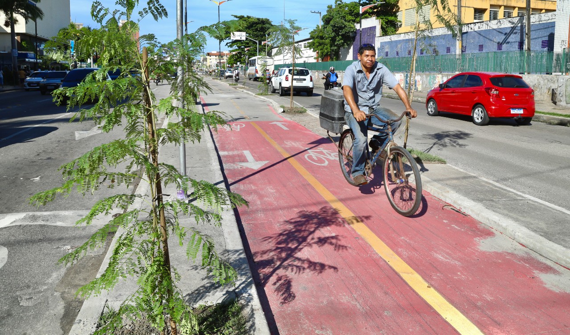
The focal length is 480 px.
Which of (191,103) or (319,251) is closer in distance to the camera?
(191,103)

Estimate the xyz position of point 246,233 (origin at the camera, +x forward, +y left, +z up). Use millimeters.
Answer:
(5191, 421, -718)

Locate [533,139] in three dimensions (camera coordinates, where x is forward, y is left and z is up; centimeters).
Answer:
(1220, -637, 73)

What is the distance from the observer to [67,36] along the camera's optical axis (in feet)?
8.27

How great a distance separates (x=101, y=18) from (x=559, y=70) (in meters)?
24.1

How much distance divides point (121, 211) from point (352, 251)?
2985 millimetres

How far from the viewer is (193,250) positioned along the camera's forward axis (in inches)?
103

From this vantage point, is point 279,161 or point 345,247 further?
point 279,161

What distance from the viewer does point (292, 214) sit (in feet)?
19.0

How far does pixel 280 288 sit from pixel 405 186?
2436mm

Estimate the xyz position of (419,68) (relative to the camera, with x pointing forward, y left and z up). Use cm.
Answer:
(3622, -1027, 755)

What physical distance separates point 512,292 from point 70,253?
10.9 ft

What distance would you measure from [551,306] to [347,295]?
1.54m

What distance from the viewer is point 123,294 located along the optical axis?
359cm

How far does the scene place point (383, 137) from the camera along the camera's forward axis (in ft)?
20.5

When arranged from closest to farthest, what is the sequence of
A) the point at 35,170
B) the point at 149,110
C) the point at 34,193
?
the point at 149,110 < the point at 34,193 < the point at 35,170

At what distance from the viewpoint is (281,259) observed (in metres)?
4.49

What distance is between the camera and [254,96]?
27.4 meters

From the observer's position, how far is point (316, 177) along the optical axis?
7.68m

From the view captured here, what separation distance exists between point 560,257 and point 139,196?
3815mm

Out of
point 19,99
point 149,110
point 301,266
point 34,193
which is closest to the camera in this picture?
point 149,110

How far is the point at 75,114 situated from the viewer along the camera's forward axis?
8.32 feet

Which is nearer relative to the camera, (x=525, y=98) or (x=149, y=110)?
(x=149, y=110)
